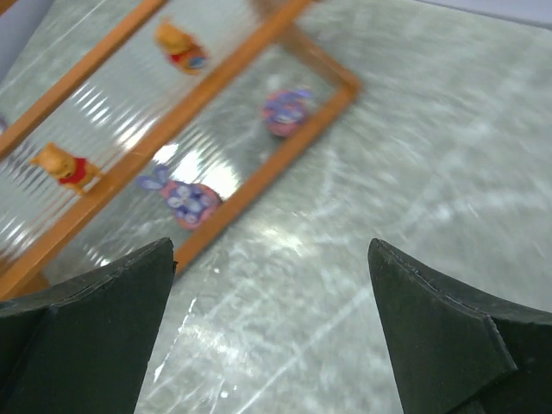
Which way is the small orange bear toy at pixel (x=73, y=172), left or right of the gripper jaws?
Left

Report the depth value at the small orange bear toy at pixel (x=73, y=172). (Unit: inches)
11.3 inches

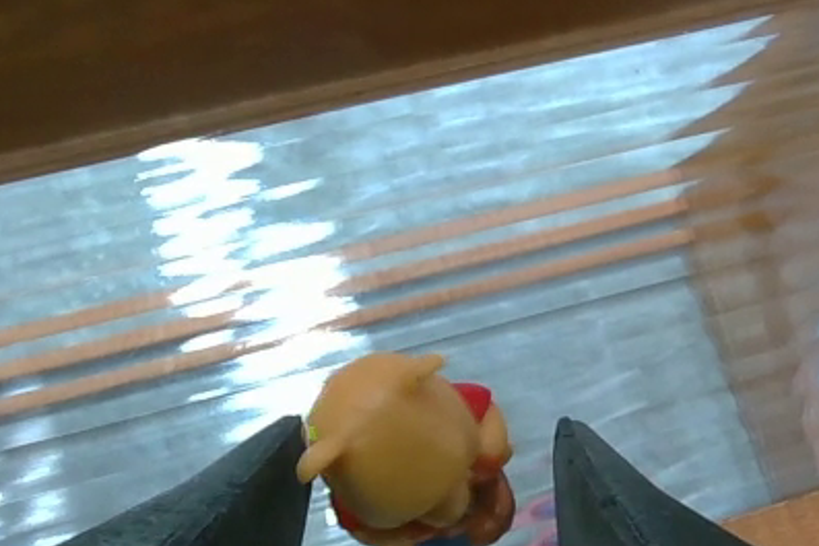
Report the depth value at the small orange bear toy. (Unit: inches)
4.4 inches

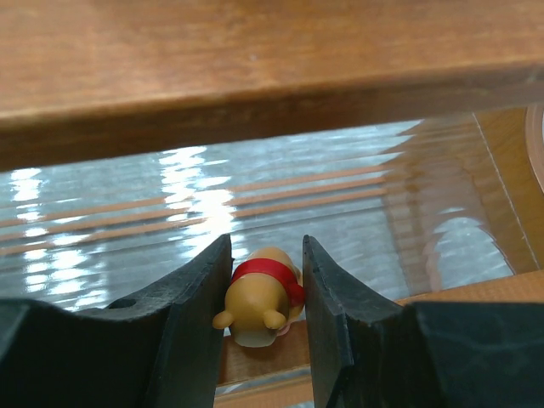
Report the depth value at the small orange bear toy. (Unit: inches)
4.4 inches

